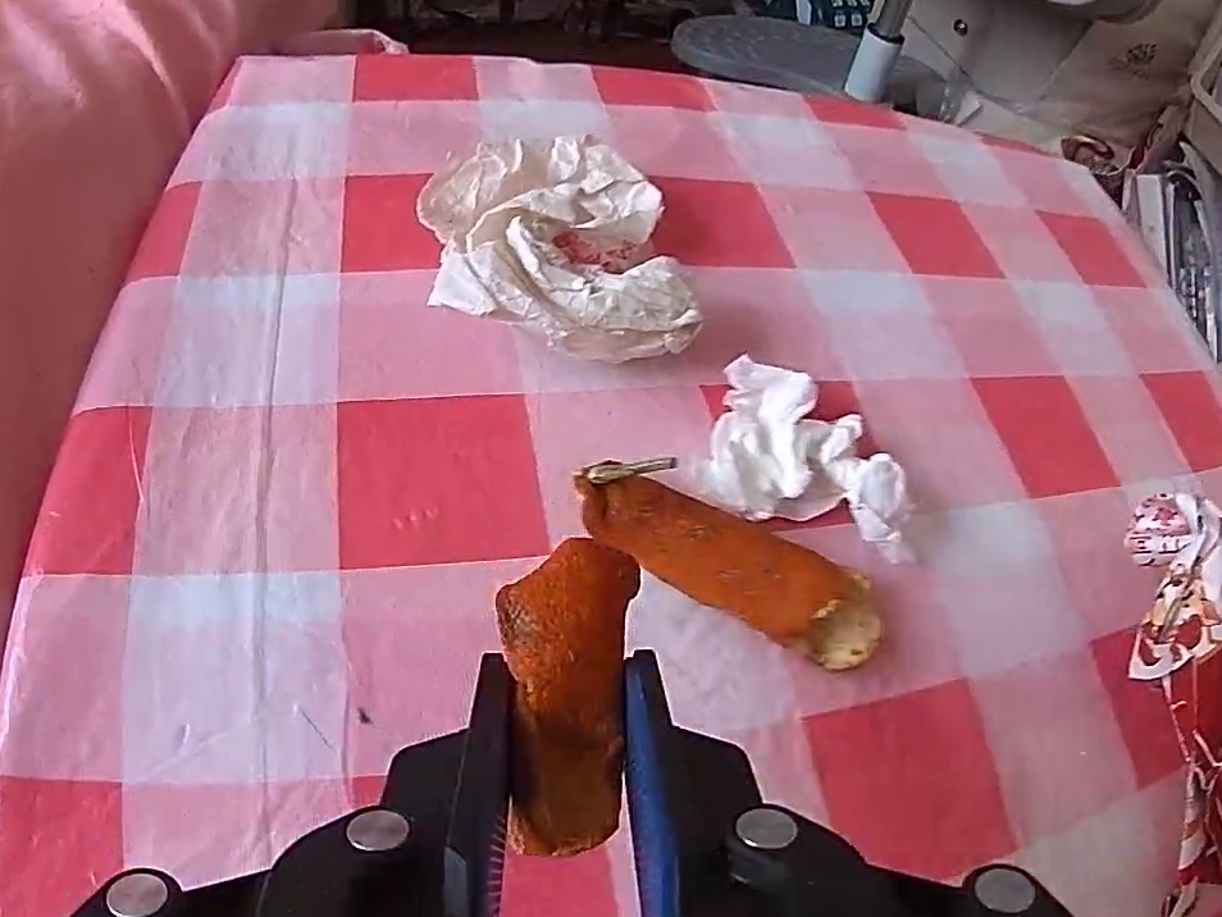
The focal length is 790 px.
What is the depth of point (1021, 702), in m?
0.196
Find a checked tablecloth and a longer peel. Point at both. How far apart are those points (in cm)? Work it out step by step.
Checked tablecloth: pixel (255, 466), depth ~ 20.8 cm
Longer peel: pixel (729, 562), depth ~ 19.6 cm
Gap across the image ~ 12.9 cm
Depth gap = 20.8 - 19.6 = 1.2 cm
Straight-line distance = sqrt(gap across the image**2 + depth gap**2) = sqrt(12.9**2 + 1.2**2) = 13.0 cm
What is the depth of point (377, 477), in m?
0.212
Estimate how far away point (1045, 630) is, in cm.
21.1
